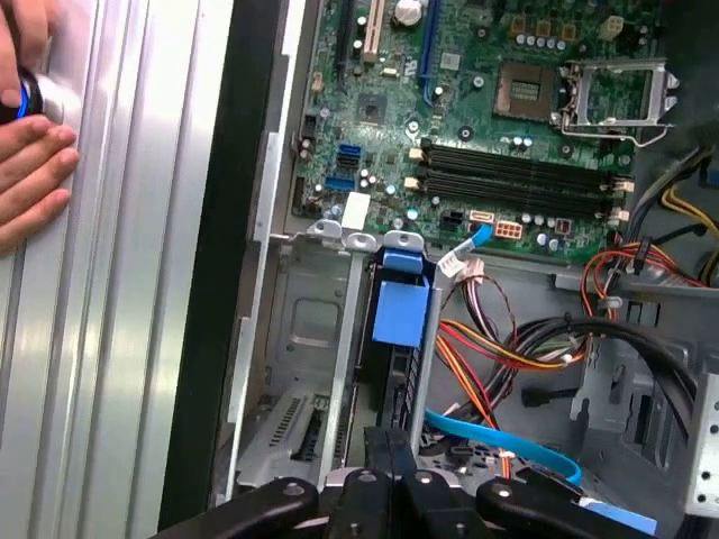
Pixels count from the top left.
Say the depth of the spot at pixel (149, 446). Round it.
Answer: 0.36 m
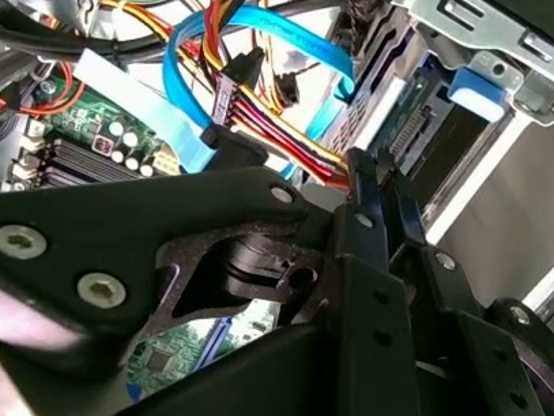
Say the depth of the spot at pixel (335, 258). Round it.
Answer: 0.10 m
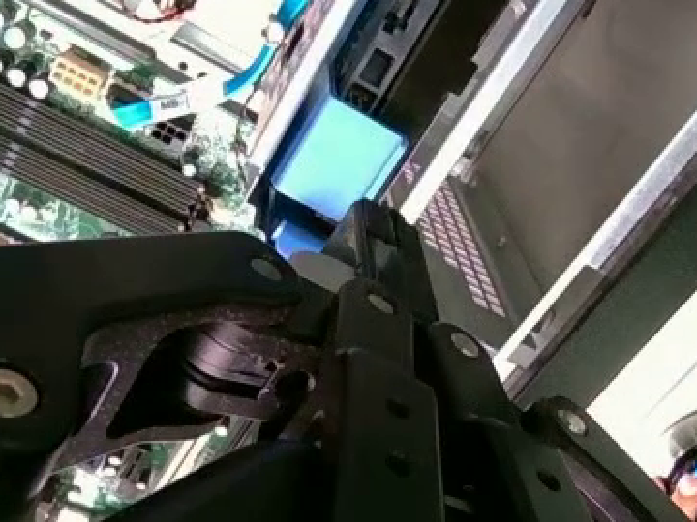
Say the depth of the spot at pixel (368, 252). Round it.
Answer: 0.14 m
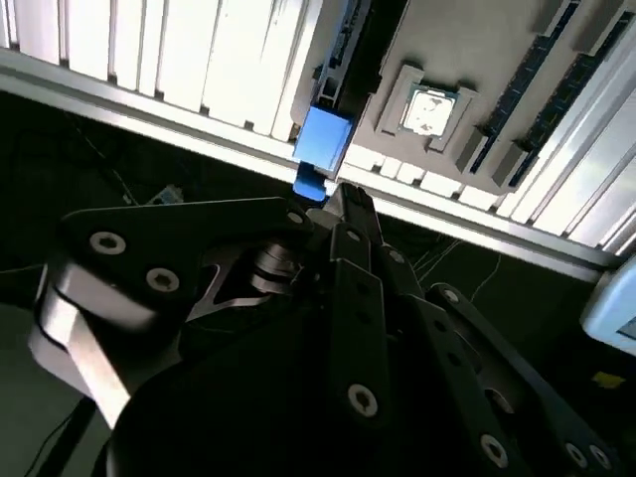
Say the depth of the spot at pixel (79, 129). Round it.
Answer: 1.22 m
